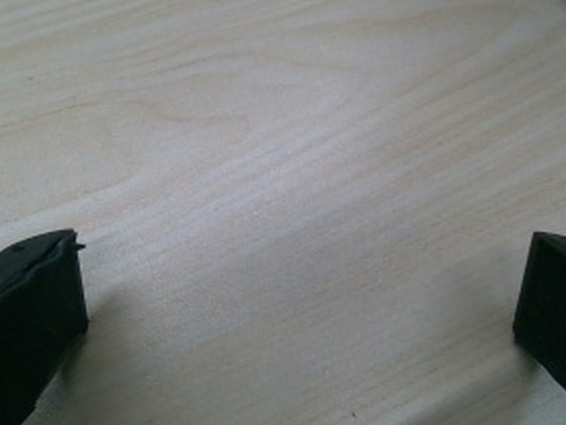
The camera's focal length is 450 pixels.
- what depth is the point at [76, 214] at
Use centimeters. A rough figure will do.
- ~11 centimeters
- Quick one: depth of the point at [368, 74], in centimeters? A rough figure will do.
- ~13 centimeters
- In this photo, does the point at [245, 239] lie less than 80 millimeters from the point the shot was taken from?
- No
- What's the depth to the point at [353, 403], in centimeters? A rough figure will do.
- ~9 centimeters
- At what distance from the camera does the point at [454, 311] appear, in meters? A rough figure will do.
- ~0.10 meters
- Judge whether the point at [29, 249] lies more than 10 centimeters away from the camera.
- No
